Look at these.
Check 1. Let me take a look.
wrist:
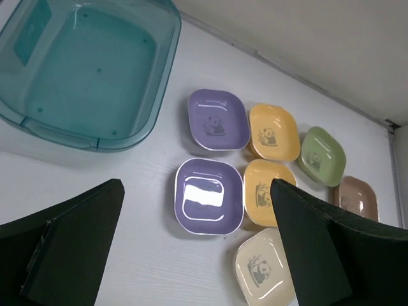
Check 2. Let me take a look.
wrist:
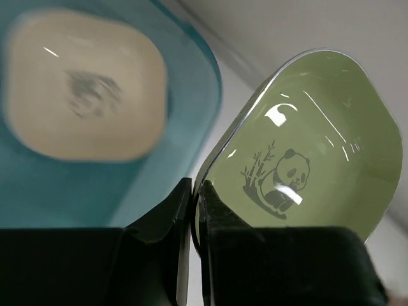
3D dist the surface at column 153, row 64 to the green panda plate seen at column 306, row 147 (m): 0.191
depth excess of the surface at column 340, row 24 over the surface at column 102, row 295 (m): 0.255
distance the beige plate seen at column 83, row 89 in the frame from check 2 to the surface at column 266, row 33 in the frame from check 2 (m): 0.255
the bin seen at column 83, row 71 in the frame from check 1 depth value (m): 0.481
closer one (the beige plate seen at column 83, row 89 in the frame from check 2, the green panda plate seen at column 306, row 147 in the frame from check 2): green panda plate
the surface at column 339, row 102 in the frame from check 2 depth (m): 0.180
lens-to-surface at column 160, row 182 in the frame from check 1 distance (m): 0.476
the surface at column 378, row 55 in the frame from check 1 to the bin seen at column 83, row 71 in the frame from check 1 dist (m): 0.712
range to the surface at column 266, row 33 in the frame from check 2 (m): 0.352
